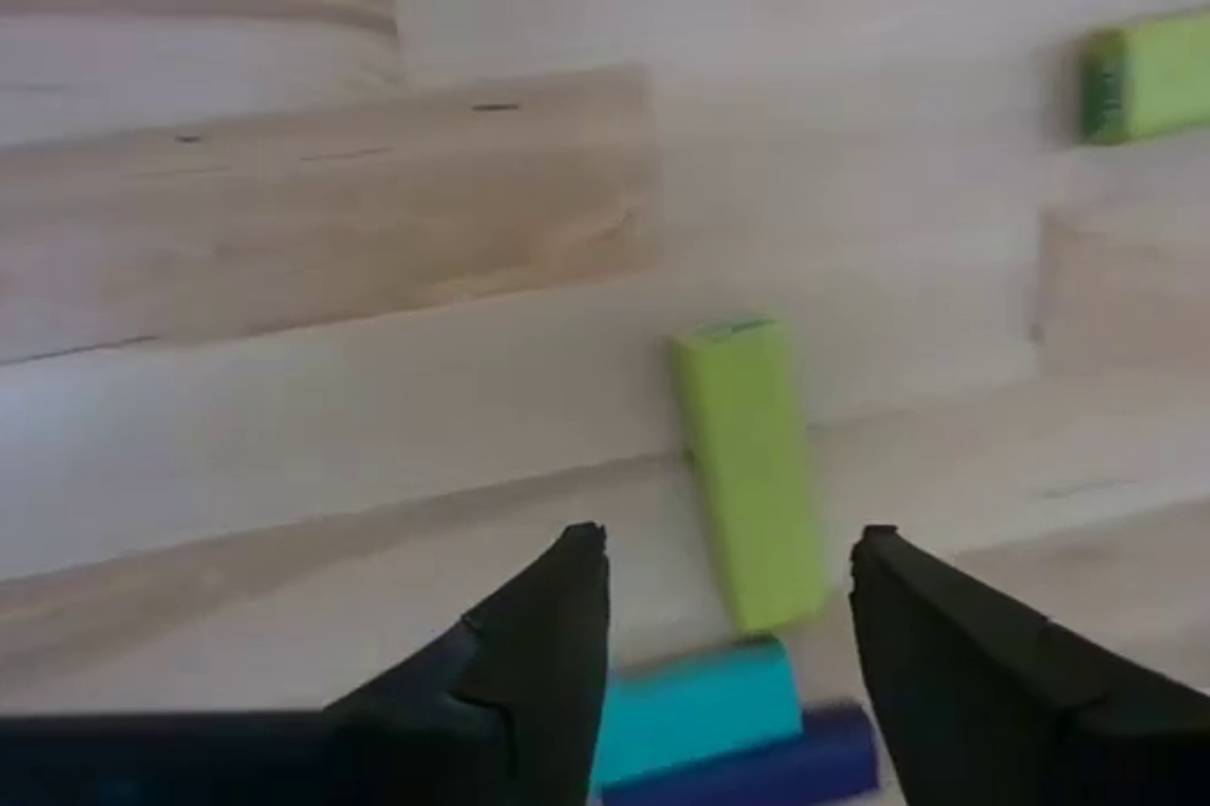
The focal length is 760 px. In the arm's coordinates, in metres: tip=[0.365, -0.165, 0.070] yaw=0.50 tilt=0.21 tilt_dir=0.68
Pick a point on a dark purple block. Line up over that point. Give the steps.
Dark purple block: pixel (767, 781)
Going straight down, the gripper lands at: (640, 409)
Gap right in the image ≈ 0.030 m
Gap up in the image ≈ -0.103 m
Image right, in the arm's axes = (cos(yaw), sin(yaw)) = (cos(0.50), sin(0.50)) = (0.878, 0.479)
Image up, in the arm's axes = (-sin(yaw), cos(yaw)) = (-0.479, 0.878)
Move = gap right * image right + gap up * image up = 0.030 * (0.878, 0.479) + (-0.103) * (-0.479, 0.878) = (0.076, -0.076) m
Target = tip + move = (0.365, -0.165) + (0.076, -0.076) = (0.441, -0.241) m
Distance to move = sqrt(0.076^2 + (-0.076)^2) = 0.107 m
Lined up before moving (within 0.02 m)? 0.107 >= 0.02, so no
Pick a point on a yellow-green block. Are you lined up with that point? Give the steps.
Yellow-green block: pixel (732, 358)
Going straight down, the gripper lands at: (640, 409)
Gap right in the image ≈ 0.018 m
Gap up in the image ≈ 0.015 m
Image right, in the arm's axes = (cos(yaw), sin(yaw)) = (cos(0.50), sin(0.50)) = (0.878, 0.479)
Image up, in the arm's axes = (-sin(yaw), cos(yaw)) = (-0.479, 0.878)
Move = gap right * image right + gap up * image up = 0.018 * (0.878, 0.479) + 0.015 * (-0.479, 0.878) = (0.009, 0.022) m
Target = tip + move = (0.365, -0.165) + (0.009, 0.022) = (0.374, -0.143) m
Distance to move = sqrt(0.009^2 + 0.022^2) = 0.024 m
Lined up (within 0.02 m)? 0.024 >= 0.02, so no
